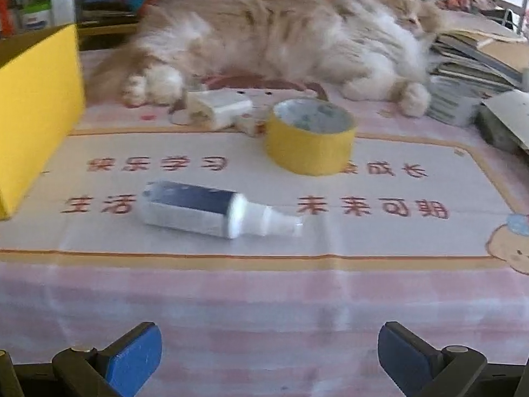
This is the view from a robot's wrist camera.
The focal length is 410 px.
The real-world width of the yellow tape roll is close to 3.2 inches.
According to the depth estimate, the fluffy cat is 20.8 inches from the camera.
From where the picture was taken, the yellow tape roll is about 13.5 inches away.
